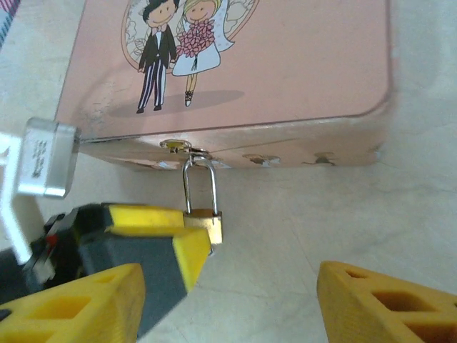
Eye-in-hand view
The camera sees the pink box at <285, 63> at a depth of 146 mm.
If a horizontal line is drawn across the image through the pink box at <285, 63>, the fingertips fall below it.
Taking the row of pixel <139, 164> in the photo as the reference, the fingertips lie below it.
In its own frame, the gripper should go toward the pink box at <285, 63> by 30 mm to the right and 59 mm up.
